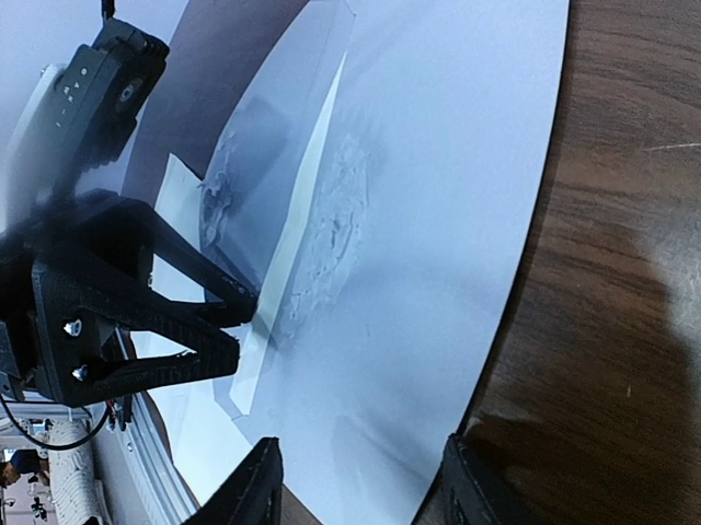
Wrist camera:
<question>The point at (403,412) is how far from the camera?
a) 10 cm
b) 18 cm
c) 6 cm</question>
<answer>a</answer>
<question>distance the point at (216,32) and the point at (510,389)
a) 20 cm
b) 35 cm</question>
<answer>b</answer>
<question>Which is the more distant of the point at (368,148) and the point at (566,471)?
a) the point at (566,471)
b) the point at (368,148)</question>
<answer>b</answer>
<question>camera to the point at (216,32) distance pls
a) 28 cm
b) 49 cm</question>
<answer>a</answer>
